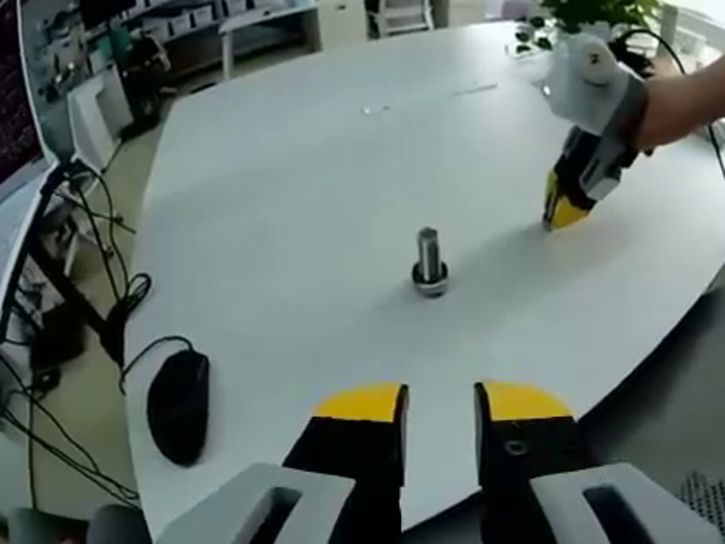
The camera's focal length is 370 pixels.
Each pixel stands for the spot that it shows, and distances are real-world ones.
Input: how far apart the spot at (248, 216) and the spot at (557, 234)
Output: 39.9 centimetres
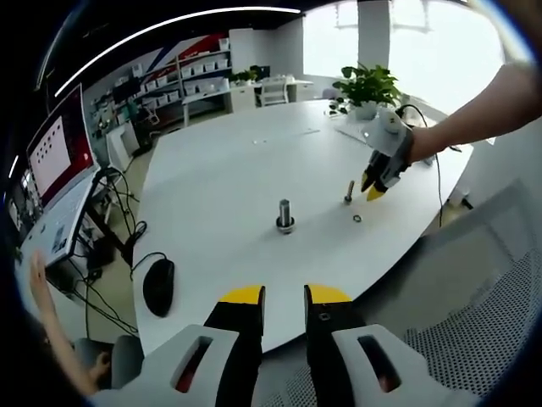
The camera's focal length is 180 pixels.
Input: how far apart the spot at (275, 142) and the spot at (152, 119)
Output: 461.2 centimetres
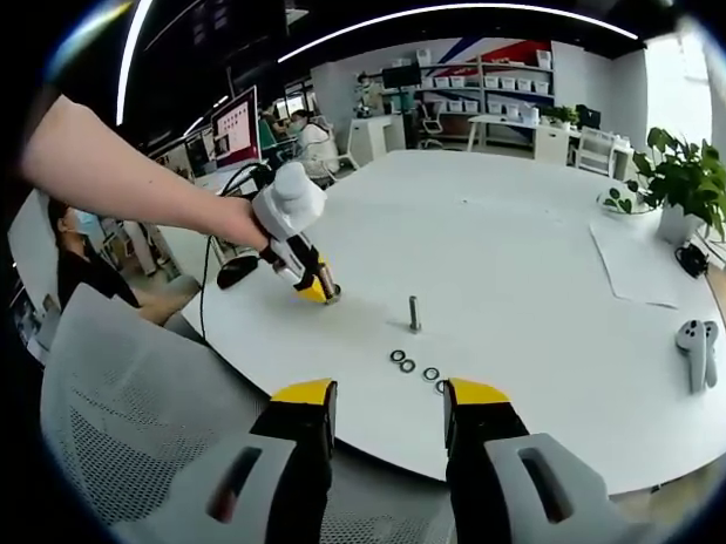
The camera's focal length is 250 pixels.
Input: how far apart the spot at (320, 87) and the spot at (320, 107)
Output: 54.4 centimetres
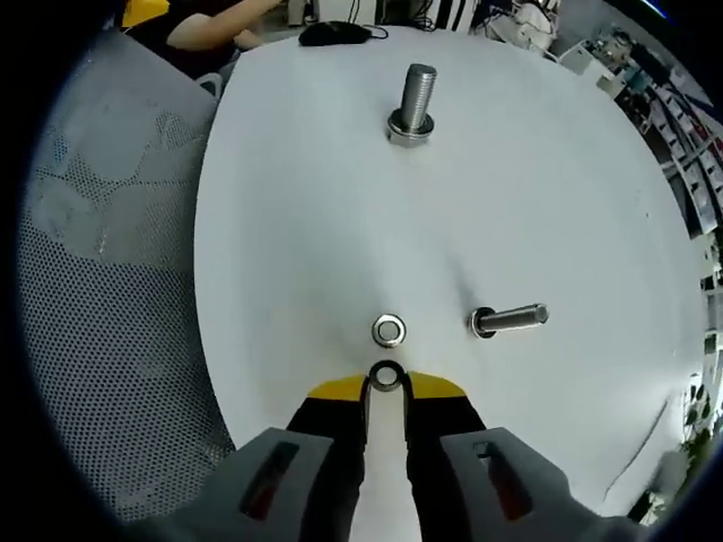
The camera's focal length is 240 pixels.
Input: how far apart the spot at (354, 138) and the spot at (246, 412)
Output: 22.2 centimetres
